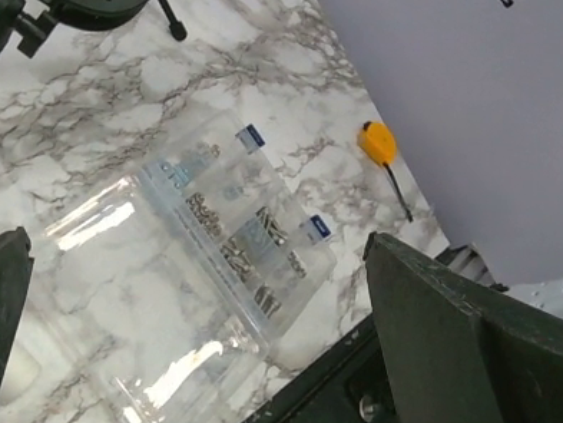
> Need depth of the spot at pixel (315, 363) from the camera.
A: 0.350 m B: 0.965 m C: 0.581 m
C
> Where along the depth axis is the spot at pixel (440, 145), counting from the camera?
A: 0.873 m B: 1.781 m
A
> Depth of the spot at pixel (476, 377) from the viewer?
A: 0.046 m B: 0.023 m C: 0.092 m
C
> Could you tell me how far apart the spot at pixel (23, 281) and the spot at pixel (440, 145) really are?
A: 1.606 m B: 0.802 m
B
> What's the camera's distance to the spot at pixel (380, 17)?
A: 1.606 m B: 0.866 m
B
> Estimate how far the spot at pixel (476, 377) lies from the spot at pixel (512, 347) in the physical scene.
A: 0.023 m B: 0.012 m
B
> Depth of the spot at pixel (195, 257) from the viewer?
A: 1.094 m B: 2.305 m C: 0.519 m
C
> whether the spot at pixel (512, 347) is farther from the viewer than the spot at pixel (23, 281)
A: Yes B: No
B
